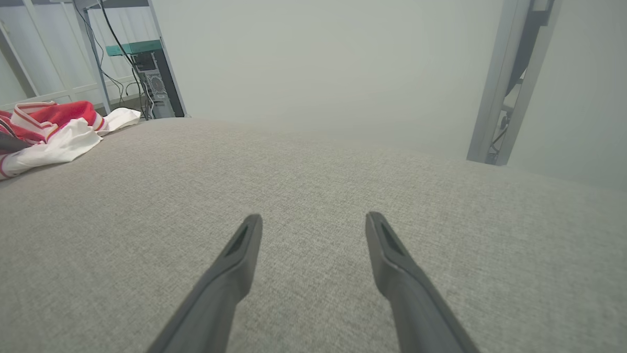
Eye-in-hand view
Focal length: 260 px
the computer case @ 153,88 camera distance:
1521 mm
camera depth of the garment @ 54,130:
340 mm
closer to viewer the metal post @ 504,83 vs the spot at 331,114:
the metal post @ 504,83
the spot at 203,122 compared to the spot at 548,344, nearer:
the spot at 548,344
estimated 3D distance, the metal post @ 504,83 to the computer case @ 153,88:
1690 mm
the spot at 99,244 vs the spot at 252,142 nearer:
the spot at 99,244
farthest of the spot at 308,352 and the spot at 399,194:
the spot at 399,194
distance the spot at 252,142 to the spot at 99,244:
189 mm
